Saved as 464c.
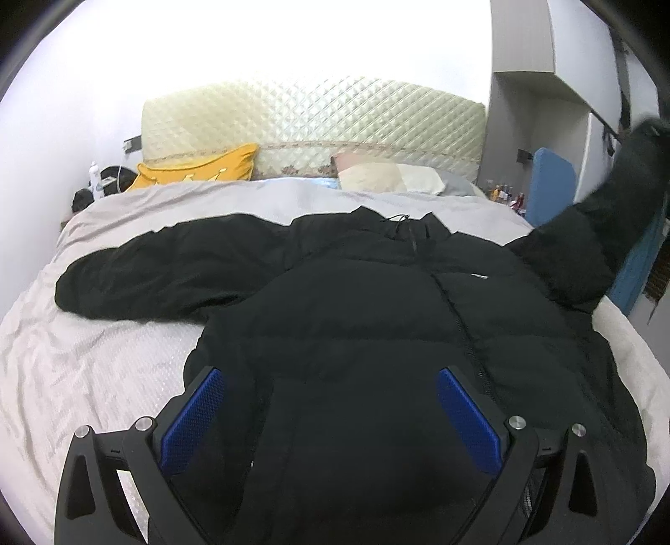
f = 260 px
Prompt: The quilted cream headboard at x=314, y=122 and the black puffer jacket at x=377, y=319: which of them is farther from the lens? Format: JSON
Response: {"result": "quilted cream headboard"}

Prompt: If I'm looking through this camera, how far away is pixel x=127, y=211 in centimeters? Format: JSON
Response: {"result_cm": 63}

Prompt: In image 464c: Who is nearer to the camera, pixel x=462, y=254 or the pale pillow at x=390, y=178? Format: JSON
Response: {"result": "pixel x=462, y=254"}

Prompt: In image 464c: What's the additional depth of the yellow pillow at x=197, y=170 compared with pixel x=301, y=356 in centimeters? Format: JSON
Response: {"result_cm": 64}

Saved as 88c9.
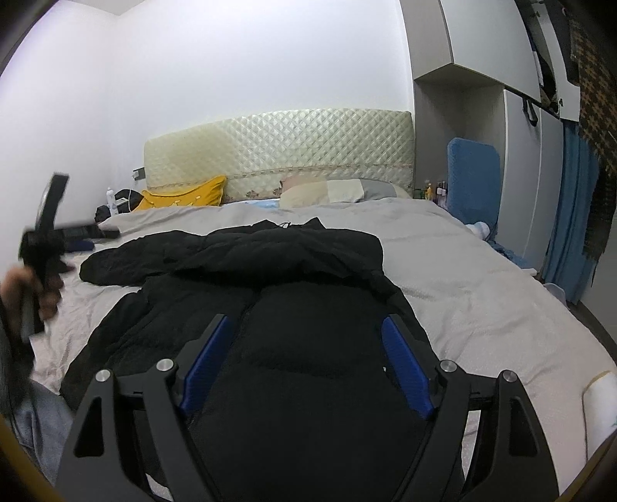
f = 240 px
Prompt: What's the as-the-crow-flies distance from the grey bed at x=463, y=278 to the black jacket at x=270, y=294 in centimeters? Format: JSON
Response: {"result_cm": 43}

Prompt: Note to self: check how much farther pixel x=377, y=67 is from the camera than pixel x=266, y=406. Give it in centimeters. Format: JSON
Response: {"result_cm": 88}

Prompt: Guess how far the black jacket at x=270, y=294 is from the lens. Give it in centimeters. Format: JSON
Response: {"result_cm": 39}

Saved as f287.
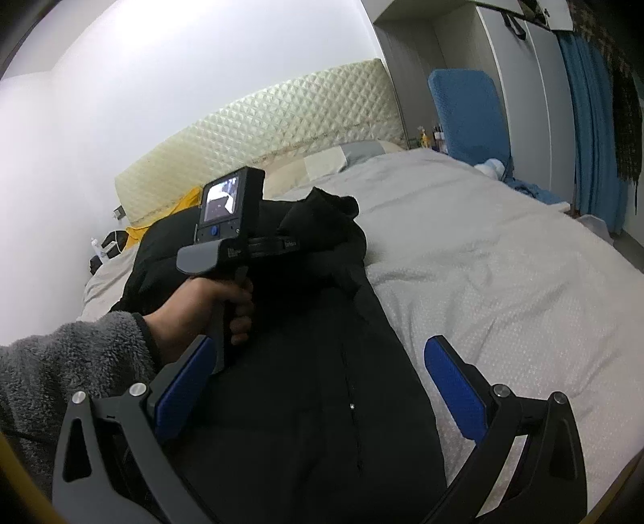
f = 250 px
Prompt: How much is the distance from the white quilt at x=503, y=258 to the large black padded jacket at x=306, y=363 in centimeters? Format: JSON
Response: {"result_cm": 32}

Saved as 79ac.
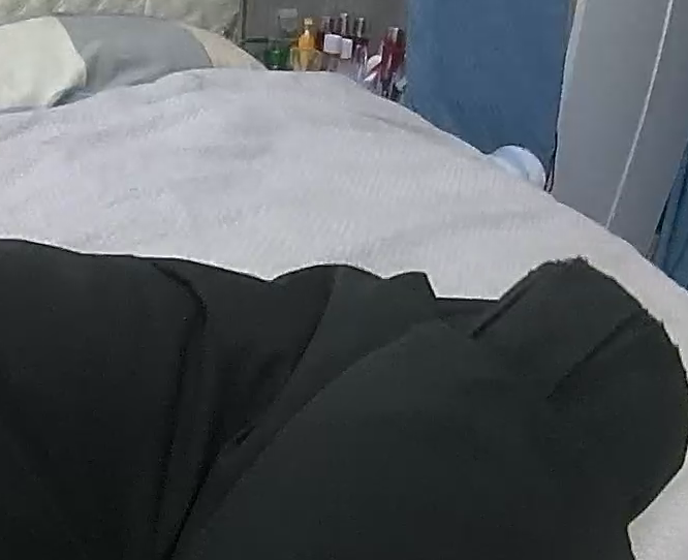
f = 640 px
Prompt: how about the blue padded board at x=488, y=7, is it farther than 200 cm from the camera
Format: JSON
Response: {"result": false}

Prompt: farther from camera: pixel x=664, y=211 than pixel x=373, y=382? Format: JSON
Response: {"result": true}

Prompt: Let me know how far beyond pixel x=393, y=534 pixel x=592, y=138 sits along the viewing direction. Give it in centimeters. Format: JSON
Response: {"result_cm": 108}

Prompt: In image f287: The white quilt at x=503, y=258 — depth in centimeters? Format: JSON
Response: {"result_cm": 30}

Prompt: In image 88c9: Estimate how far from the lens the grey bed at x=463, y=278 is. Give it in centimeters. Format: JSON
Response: {"result_cm": 46}

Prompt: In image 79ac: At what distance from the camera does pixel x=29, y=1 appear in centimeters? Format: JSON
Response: {"result_cm": 80}

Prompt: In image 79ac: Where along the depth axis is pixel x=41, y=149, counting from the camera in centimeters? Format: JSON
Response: {"result_cm": 48}

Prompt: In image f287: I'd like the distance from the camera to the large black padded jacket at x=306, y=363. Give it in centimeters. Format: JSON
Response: {"result_cm": 23}

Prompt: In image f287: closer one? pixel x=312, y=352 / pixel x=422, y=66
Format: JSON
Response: {"result": "pixel x=312, y=352"}

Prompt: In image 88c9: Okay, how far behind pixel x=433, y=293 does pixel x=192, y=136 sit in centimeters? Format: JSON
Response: {"result_cm": 78}

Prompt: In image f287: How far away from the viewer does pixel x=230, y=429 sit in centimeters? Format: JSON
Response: {"result_cm": 18}

